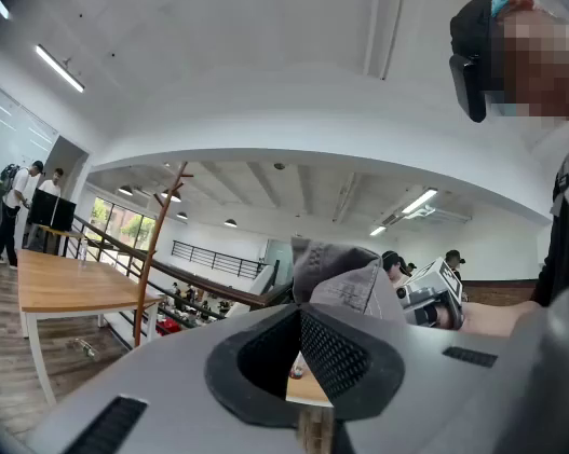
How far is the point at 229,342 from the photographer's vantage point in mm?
67

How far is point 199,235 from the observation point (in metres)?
5.805

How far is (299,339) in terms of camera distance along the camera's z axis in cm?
9.7

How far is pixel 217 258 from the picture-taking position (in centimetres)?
566.0

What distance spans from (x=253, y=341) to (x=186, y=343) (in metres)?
0.033

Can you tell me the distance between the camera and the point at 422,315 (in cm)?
22.1

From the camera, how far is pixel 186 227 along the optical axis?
231.50 inches

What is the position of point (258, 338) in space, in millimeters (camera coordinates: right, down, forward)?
(-14, 55, 72)

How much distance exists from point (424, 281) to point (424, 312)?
5.9cm

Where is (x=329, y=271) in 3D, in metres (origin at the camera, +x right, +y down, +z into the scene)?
(0.061, 0.061, 0.213)

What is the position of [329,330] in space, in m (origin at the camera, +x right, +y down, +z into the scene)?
(0.023, 0.056, 0.076)

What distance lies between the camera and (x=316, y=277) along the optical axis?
0.716 ft

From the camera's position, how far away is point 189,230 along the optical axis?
5.864m

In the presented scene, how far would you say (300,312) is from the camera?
9.8cm

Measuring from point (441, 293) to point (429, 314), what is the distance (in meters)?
0.045
